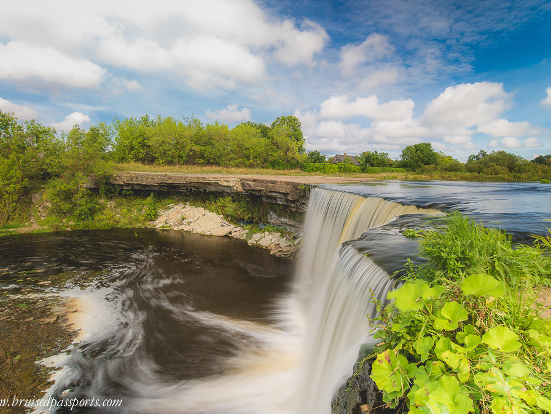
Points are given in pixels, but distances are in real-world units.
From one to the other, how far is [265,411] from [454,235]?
14.4 ft

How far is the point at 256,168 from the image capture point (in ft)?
109

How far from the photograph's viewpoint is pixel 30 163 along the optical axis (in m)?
20.5

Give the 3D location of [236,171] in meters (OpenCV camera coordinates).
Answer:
(-4.03, -3.65, 28.07)

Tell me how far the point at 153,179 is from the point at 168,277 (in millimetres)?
11155

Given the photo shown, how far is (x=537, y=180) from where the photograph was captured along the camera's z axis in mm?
21961

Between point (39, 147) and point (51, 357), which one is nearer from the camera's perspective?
point (51, 357)

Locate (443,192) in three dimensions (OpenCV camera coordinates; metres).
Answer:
(7.43, -0.62, 11.44)

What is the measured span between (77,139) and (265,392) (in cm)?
2289

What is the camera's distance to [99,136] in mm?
35537

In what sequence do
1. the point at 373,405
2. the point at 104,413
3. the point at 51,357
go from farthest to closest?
the point at 51,357
the point at 104,413
the point at 373,405

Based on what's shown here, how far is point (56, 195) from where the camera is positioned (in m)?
19.9

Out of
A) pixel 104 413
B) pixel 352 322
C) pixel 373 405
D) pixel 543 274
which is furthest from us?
pixel 104 413

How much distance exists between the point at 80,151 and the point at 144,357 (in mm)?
19571

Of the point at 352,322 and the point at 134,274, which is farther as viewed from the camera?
the point at 134,274

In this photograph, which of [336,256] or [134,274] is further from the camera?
[134,274]

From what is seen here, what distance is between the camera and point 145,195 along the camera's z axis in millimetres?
22156

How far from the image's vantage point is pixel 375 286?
3324mm

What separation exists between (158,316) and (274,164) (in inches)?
1179

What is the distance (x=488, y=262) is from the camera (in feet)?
7.63

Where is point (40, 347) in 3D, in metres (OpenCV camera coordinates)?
(-5.08, 3.04, 6.04)

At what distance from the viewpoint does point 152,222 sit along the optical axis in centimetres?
1974

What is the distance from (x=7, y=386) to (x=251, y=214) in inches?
517
